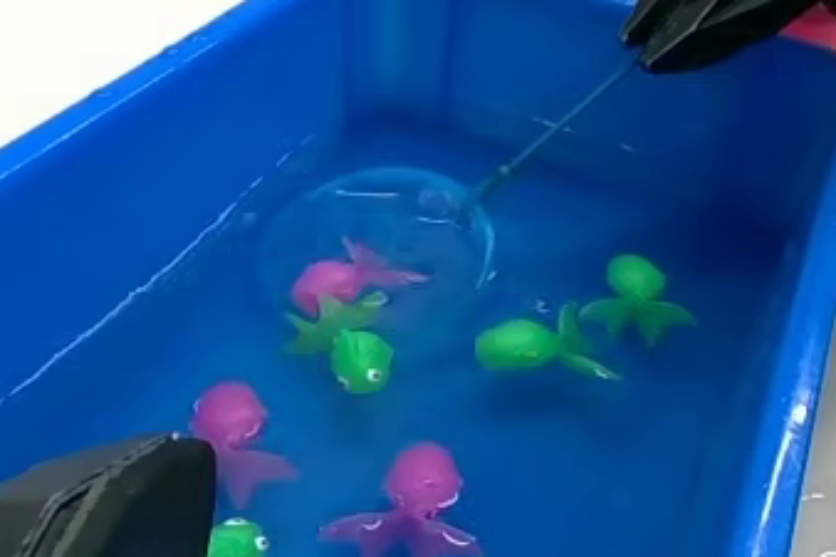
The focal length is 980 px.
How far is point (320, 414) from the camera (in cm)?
26.8
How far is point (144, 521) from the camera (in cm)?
7.7
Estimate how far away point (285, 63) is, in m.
0.304
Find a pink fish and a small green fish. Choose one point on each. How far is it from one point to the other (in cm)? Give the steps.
Pink fish: pixel (231, 417), depth ≈ 25.0 cm
Small green fish: pixel (362, 360), depth ≈ 26.7 cm
Gap in the image plane ≈ 3.5 cm
Depth gap = 26.7 - 25.0 = 1.7 cm
Distance = sqrt(gap in the image plane^2 + depth gap^2) = sqrt(3.5^2 + 1.7^2) = 3.9 cm
